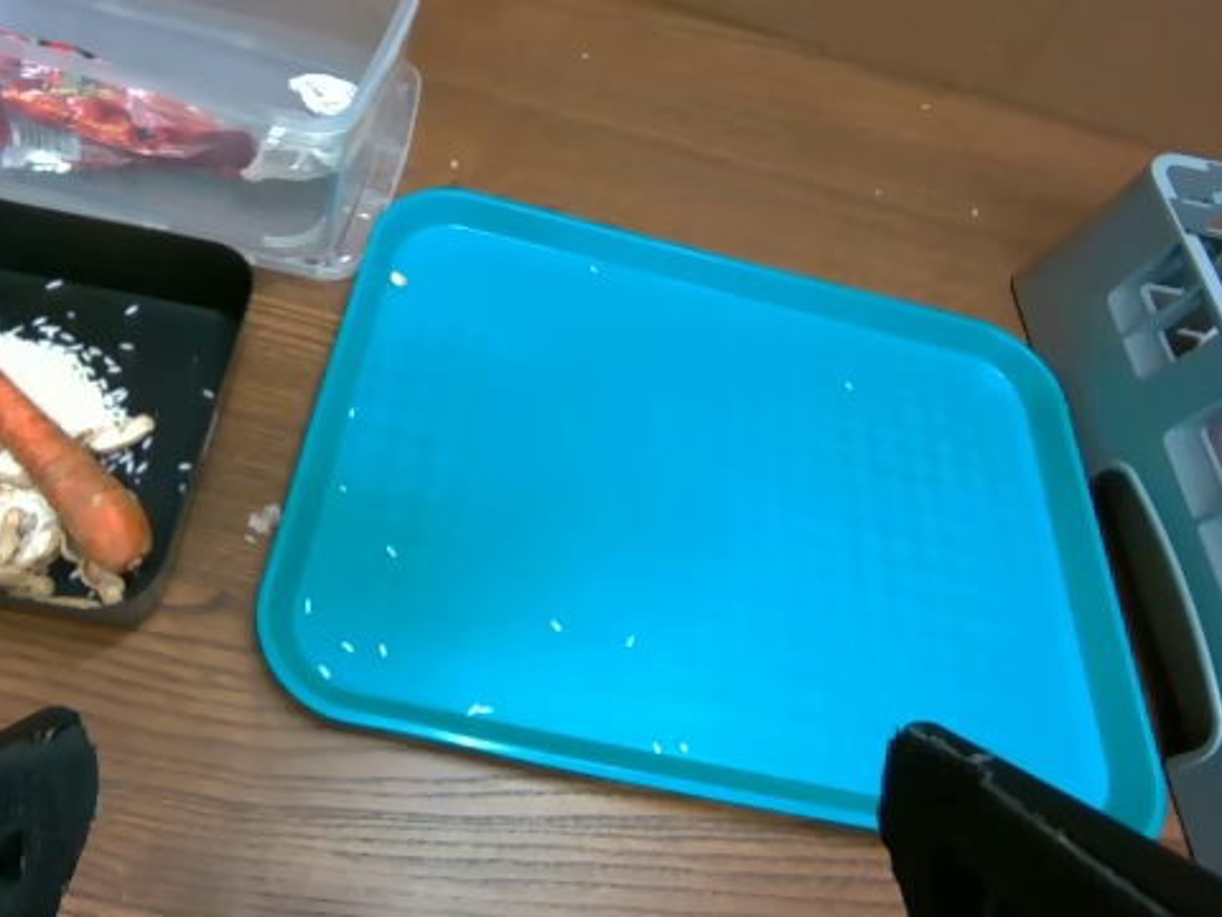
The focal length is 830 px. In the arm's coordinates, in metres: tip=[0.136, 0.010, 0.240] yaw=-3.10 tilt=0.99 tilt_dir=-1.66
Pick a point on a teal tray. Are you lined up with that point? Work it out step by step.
Teal tray: pixel (688, 536)
Where the gripper would land if it went straight down: (355, 879)
Error right in the image: about 0.148 m
Error up in the image: about 0.153 m
Image right, in the arm's axes = (cos(yaw), sin(yaw)) = (cos(-3.10), sin(-3.10)) = (-0.999, -0.042)
Image up, in the arm's axes = (-sin(yaw), cos(yaw)) = (0.042, -0.999)
Move = error right * image right + error up * image up = 0.148 * (-0.999, -0.042) + 0.153 * (0.042, -0.999) = (-0.141, -0.159) m
New position = tip + move = (0.136, 0.010) + (-0.141, -0.159) = (-0.005, -0.149) m
Distance to move = sqrt((-0.141)^2 + (-0.159)^2) = 0.213 m
Lined up (within 0.02 m)? 0.213 >= 0.02, so no
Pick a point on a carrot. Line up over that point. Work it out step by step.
Carrot: pixel (95, 505)
Where the gripper would land if it went straight down: (355, 879)
Error right in the image: about -0.115 m
Error up in the image: about 0.129 m
Image right, in the arm's axes = (cos(yaw), sin(yaw)) = (cos(-3.10), sin(-3.10)) = (-0.999, -0.042)
Image up, in the arm's axes = (-sin(yaw), cos(yaw)) = (0.042, -0.999)
Move = error right * image right + error up * image up = -0.115 * (-0.999, -0.042) + 0.129 * (0.042, -0.999) = (0.120, -0.124) m
New position = tip + move = (0.136, 0.010) + (0.120, -0.124) = (0.256, -0.114) m
Distance to move = sqrt(0.120^2 + (-0.124)^2) = 0.173 m
Lined up to begin with (within 0.02 m)? 0.173 >= 0.02, so no
